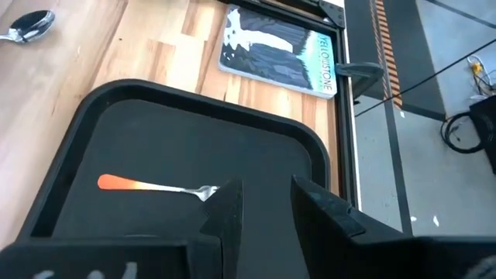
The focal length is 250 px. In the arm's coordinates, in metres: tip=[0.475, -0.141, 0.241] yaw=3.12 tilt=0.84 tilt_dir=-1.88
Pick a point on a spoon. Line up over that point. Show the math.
Spoon: at (32, 25)
Going straight down, the gripper lands at: (198, 232)
Gap right in the image: about -0.250 m
Gap up in the image: about 0.256 m
Image right, in the arm's axes = (cos(yaw), sin(yaw)) = (cos(3.12), sin(3.12)) = (-1.000, 0.022)
Image up, in the arm's axes = (-sin(yaw), cos(yaw)) = (-0.022, -1.000)
Move = gap right * image right + gap up * image up = -0.250 * (-1.000, 0.022) + 0.256 * (-0.022, -1.000) = (0.244, -0.262) m
Target = tip + move = (0.475, -0.141) + (0.244, -0.262) = (0.719, -0.403) m
Length of the move = sqrt(0.244^2 + (-0.262)^2) = 0.358 m
Lined up to begin with (within 0.02 m)? 0.358 >= 0.02, so no
